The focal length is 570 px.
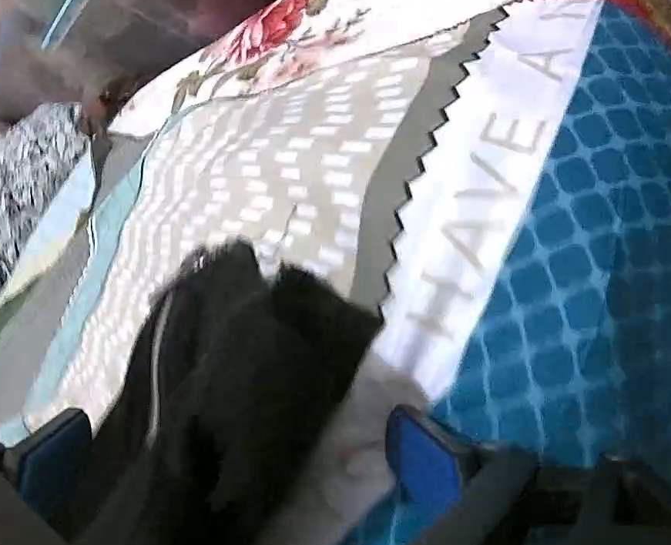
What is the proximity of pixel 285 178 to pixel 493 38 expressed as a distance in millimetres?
119

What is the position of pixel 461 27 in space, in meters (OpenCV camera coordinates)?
(0.058, -0.104, 0.229)

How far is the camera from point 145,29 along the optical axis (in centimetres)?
63.6

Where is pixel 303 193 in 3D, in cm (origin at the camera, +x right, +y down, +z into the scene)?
(-1.4, -3.5, 25.3)

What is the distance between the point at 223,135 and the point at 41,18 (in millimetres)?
531

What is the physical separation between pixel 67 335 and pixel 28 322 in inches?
7.25

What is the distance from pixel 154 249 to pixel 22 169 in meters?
0.46

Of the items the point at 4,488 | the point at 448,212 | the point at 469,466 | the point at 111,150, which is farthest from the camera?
the point at 111,150

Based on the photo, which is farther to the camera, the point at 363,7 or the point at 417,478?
the point at 363,7

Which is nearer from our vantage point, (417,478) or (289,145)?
(417,478)

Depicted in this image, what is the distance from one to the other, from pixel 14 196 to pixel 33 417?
396mm

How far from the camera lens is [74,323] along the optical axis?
17.28 inches

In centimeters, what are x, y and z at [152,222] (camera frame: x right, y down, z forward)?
(-12.6, -3.5, 38.5)

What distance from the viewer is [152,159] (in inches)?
17.64

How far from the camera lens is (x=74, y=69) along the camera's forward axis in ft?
2.69

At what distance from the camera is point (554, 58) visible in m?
0.18

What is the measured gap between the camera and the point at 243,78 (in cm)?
40.1

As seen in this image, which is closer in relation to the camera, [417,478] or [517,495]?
[517,495]

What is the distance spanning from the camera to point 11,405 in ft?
1.59

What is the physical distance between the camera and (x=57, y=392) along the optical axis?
389 millimetres

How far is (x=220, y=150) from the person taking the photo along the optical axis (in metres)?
0.35

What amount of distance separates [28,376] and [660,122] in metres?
0.54

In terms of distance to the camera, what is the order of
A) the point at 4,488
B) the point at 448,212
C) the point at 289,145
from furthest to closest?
the point at 289,145, the point at 448,212, the point at 4,488
